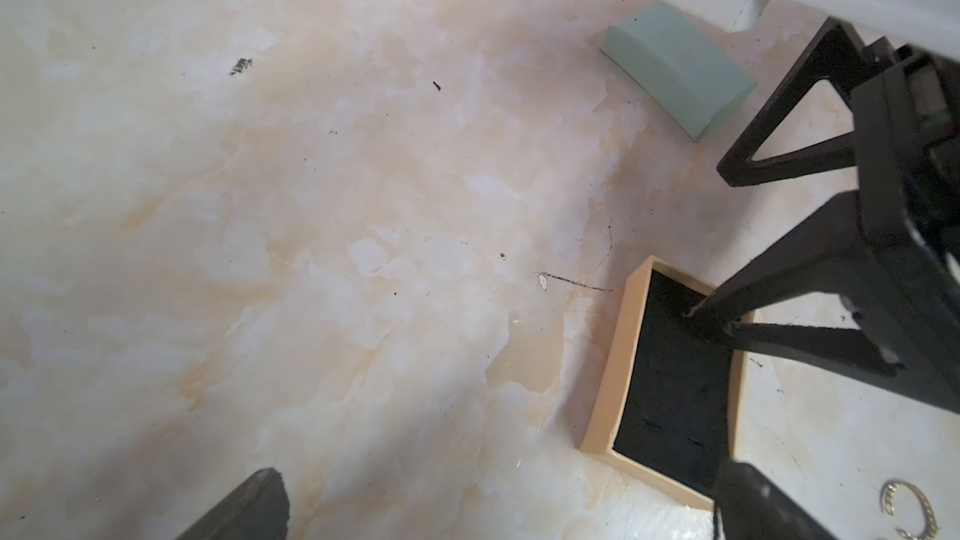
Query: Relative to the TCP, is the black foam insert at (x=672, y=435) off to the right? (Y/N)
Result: Y
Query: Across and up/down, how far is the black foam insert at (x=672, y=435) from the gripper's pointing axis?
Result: right: 6.3 cm / down: 4.3 cm
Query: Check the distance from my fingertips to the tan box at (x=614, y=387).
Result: roughly 9.1 cm
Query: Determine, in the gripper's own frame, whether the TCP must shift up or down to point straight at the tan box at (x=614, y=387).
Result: down
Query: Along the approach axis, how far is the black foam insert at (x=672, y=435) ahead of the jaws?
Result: roughly 5.1 cm
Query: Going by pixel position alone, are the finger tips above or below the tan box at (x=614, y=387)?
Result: below
